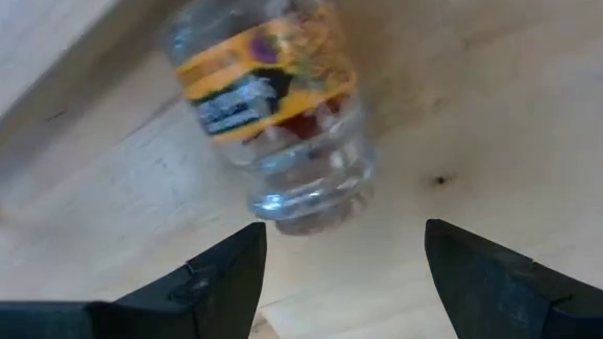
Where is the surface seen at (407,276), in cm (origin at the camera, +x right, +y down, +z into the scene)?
(4.1, 4.1, 12.7)

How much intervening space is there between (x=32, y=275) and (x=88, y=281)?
0.032 m

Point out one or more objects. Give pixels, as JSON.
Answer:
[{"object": "clear spice jar", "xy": [272, 110]}]

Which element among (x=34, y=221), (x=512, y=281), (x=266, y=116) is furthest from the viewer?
(x=34, y=221)

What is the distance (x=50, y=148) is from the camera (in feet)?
0.443

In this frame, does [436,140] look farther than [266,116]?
Yes

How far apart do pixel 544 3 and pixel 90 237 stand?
7.26 inches

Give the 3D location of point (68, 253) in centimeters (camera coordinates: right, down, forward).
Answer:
(-10.8, 3.9, 15.7)

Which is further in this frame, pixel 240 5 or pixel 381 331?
pixel 381 331

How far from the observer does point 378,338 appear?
142 millimetres

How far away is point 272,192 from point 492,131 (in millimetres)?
69

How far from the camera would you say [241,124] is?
0.086 m

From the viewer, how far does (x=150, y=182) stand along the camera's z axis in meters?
0.132

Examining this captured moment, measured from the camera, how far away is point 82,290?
0.166 meters

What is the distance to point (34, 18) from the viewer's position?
6.7 centimetres

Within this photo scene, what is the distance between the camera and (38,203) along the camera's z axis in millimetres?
148

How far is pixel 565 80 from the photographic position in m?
0.092

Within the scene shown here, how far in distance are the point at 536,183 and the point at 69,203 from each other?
17.8cm
